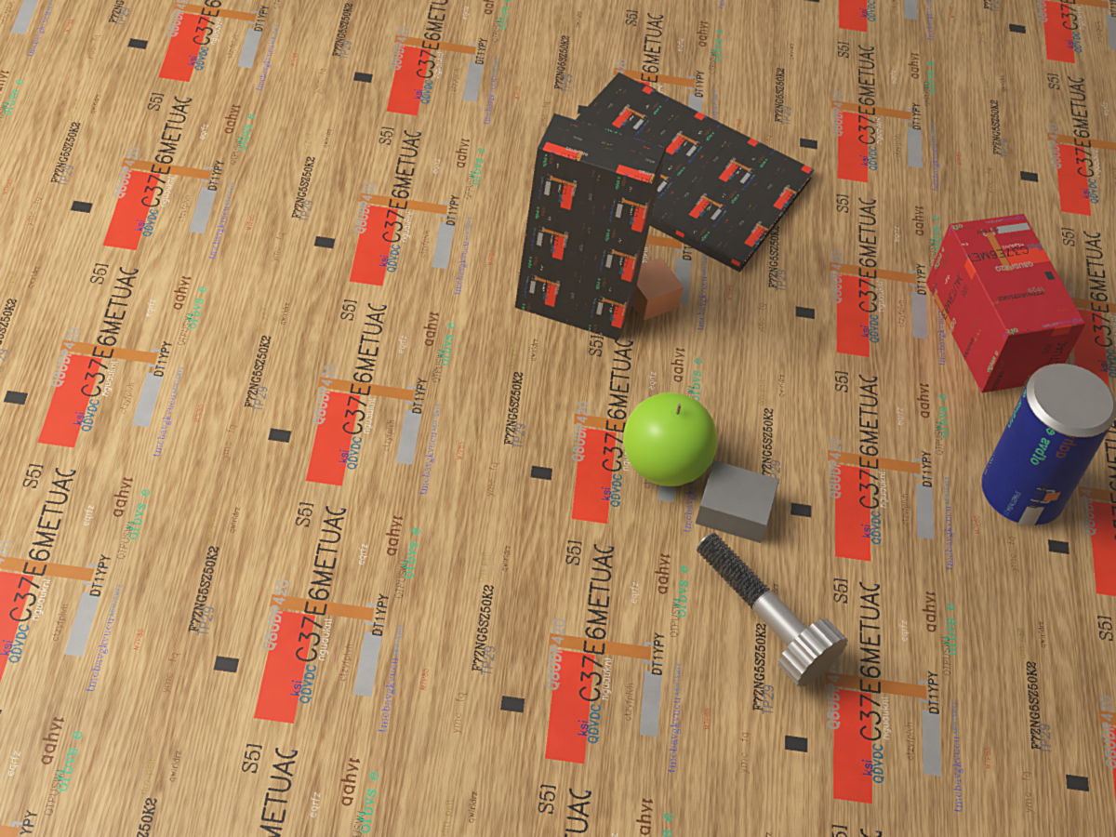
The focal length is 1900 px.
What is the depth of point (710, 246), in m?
1.56
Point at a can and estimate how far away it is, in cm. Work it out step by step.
Pixel: (1048, 444)
Edges: (1011, 521), (1086, 370)
Span in the image = √((1086 - 1011)² + (521 - 370)²) = 169 px
True span ≈ 13.1 cm
Distance from the camera = focal length × true span / span in the image = 1900 × 13.1 / 169 = 147.3 cm
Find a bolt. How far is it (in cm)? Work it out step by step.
Pixel: (799, 639)
Edges: (701, 541), (828, 668)
Span in the image = √((828 - 701)² + (668 - 541)²) = 180 px
True span ≈ 12.7 cm
Distance from the camera = focal length × true span / span in the image = 1900 × 12.7 / 180 = 134.1 cm
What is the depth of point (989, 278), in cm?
149.0
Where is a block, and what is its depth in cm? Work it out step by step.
Pixel: (657, 289)
Edges: (645, 262), (664, 313)
Span in the image = √((664 - 645)² + (313 - 262)²) = 54 px
True span ≈ 4.3 cm
Distance from the camera = focal length × true span / span in the image = 1900 × 4.3 / 54 = 151.3 cm
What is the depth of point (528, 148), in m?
1.62
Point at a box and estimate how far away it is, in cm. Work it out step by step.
Pixel: (587, 225)
Edges: (528, 214), (645, 240)
Span in the image = √((645 - 528)² + (240 - 214)²) = 120 px
True span ≈ 9.1 cm
Distance from the camera = focal length × true span / span in the image = 1900 × 9.1 / 120 = 144.1 cm
